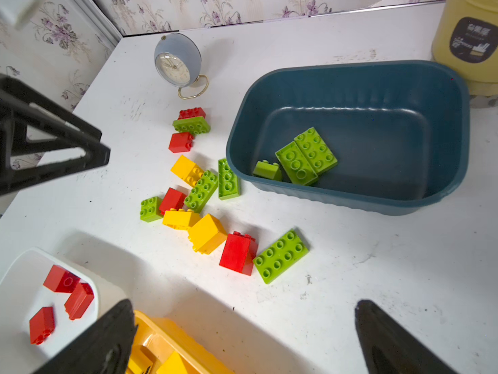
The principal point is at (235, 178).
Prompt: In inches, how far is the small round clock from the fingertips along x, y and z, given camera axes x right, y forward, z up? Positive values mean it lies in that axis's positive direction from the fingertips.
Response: -4.6, 12.7, 10.2

